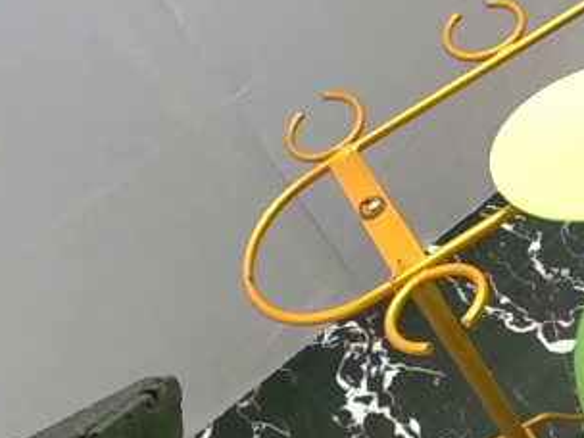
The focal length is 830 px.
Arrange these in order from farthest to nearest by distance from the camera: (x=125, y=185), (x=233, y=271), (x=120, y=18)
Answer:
(x=233, y=271) > (x=125, y=185) > (x=120, y=18)

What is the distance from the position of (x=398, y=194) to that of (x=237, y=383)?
21.3cm

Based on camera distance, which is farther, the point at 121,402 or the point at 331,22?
the point at 331,22

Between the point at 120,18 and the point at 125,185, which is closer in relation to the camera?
the point at 120,18

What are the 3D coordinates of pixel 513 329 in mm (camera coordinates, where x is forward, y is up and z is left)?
(630, -86, -174)

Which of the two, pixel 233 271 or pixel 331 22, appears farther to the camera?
pixel 233 271

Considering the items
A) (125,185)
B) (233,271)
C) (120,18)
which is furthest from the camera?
(233,271)

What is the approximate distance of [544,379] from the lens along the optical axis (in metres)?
0.59

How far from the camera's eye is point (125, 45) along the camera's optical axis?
0.56m

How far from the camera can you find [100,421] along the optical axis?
122mm

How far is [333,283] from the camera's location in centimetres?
71.4

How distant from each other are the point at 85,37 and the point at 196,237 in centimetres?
16.6

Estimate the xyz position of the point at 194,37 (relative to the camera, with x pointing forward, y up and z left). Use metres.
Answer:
(0.573, 0.117, 0.060)

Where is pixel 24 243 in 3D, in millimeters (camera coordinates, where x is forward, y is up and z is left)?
(592, -18, 175)

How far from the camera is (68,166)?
57.9 centimetres

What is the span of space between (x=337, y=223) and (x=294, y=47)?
0.502ft

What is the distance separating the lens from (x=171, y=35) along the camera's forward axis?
567mm

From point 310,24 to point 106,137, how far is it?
6.22 inches

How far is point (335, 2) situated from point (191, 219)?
0.613 ft

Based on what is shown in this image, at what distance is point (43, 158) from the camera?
0.57 meters

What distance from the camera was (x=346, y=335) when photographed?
713 millimetres

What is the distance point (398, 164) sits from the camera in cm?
68.3

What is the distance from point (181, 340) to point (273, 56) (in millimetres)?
238
